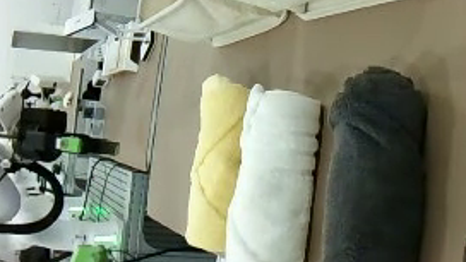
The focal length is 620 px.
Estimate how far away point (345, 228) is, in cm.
47.3
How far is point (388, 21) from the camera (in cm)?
59.2
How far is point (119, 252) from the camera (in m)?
2.162
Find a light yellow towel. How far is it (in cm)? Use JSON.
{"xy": [216, 165], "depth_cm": 77.1}
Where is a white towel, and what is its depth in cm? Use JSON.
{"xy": [273, 196], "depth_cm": 62.4}
